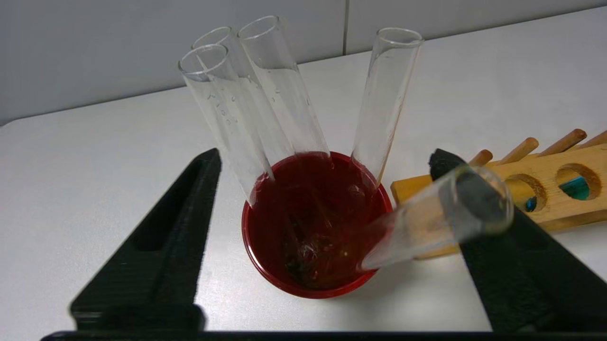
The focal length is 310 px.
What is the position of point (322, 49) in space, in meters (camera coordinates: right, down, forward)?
(0.023, -0.125, 0.320)

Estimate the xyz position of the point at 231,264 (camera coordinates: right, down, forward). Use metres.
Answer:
(-0.057, 0.079, 0.252)

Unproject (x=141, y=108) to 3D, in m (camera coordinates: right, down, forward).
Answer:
(-0.172, -0.064, 0.328)

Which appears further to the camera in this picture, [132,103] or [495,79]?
[132,103]

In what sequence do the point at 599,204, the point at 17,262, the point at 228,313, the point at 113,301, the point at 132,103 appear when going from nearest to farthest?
the point at 113,301 → the point at 599,204 → the point at 228,313 → the point at 17,262 → the point at 132,103

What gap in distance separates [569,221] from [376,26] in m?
0.235

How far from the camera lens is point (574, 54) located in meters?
0.306

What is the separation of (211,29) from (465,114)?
0.817 ft

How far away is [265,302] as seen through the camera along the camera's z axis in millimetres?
237

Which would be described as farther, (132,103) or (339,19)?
(132,103)

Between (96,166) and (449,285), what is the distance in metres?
0.338

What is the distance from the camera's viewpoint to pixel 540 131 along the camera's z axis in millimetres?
274

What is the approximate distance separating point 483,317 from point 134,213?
298 mm

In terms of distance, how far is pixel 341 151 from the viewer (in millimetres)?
283

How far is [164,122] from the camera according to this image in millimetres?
320

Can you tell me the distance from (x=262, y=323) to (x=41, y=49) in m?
0.301

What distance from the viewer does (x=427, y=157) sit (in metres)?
0.274

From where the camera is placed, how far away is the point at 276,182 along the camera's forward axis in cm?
18.8

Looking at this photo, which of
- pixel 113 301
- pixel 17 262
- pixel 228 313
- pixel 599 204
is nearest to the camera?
pixel 113 301

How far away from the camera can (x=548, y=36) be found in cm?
31.9

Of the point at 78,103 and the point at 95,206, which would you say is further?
the point at 78,103

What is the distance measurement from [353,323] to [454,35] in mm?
308

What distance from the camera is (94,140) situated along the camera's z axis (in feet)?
1.037
